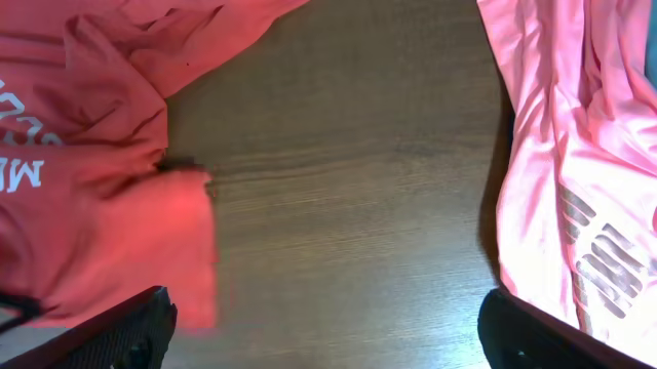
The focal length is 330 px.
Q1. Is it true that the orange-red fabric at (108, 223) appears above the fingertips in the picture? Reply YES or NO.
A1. YES

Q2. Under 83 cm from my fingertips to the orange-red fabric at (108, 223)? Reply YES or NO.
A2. YES

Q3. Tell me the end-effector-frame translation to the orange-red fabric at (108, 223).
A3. left by 22.8 cm, down by 11.1 cm and forward by 22.2 cm

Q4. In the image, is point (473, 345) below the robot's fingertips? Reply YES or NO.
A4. YES

